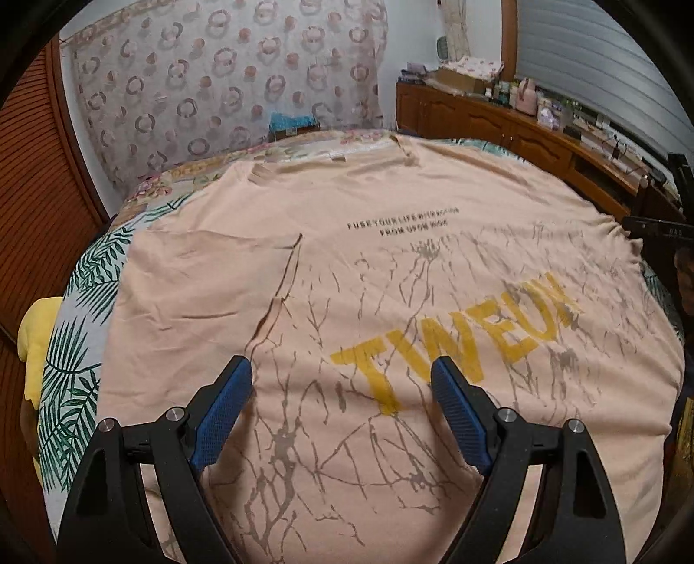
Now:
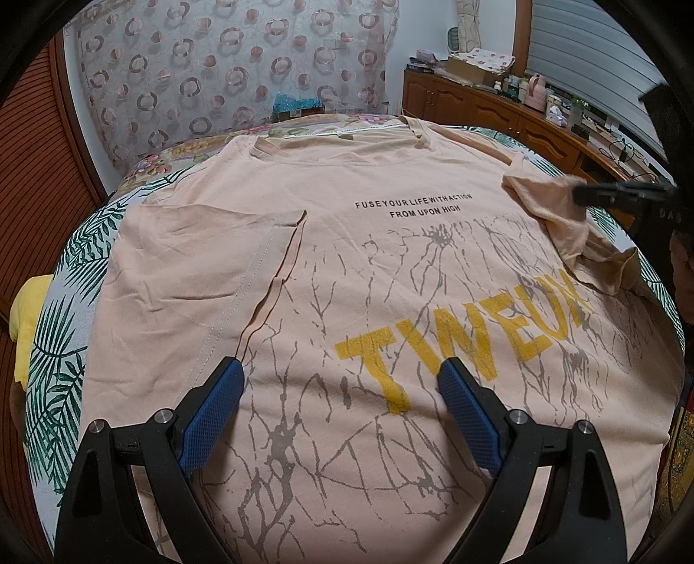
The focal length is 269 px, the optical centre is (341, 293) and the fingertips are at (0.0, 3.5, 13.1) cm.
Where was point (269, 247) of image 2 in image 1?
[269, 268]
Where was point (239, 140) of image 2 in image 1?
[237, 166]
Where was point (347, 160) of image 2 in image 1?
[339, 182]
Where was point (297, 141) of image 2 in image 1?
[292, 166]
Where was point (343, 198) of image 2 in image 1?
[336, 219]
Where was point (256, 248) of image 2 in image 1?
[257, 269]
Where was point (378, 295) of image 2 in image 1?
[369, 308]
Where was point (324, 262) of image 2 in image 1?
[319, 281]
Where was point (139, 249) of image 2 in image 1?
[148, 272]
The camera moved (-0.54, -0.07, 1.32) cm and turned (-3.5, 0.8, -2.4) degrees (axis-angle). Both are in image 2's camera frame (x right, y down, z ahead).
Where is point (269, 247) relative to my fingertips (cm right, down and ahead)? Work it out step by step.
Match in image 1: (269, 268)
Lens distortion: small
Corrected for the turn = (269, 268) rotated by (3.5, -0.8, 2.4) degrees = (266, 248)
Shift in x = 266 - 269 = -3 px, too small to triangulate
Estimated depth ≈ 15.9 cm
Right of the camera ≈ -4.4 cm
Down from the camera ≈ -2.8 cm
From the fingertips = (right, down, depth) - fingertips = (-4.4, -2.8, 15.9) - (0.0, 3.5, 13.1) = (-4.4, -6.3, 2.8) cm
Is that point where the fingertips would close? no
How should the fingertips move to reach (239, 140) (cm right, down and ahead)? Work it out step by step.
Match in image 1: (237, 166)
Lens distortion: too large to triangulate
Estimated depth ≈ 24.6 cm
Right of the camera ≈ -11.2 cm
Down from the camera ≈ -16.8 cm
From the fingertips = (right, down, depth) - fingertips = (-11.2, -16.8, 24.6) - (0.0, 3.5, 13.1) = (-11.2, -20.3, 11.5) cm
Is that point where the fingertips would close? no
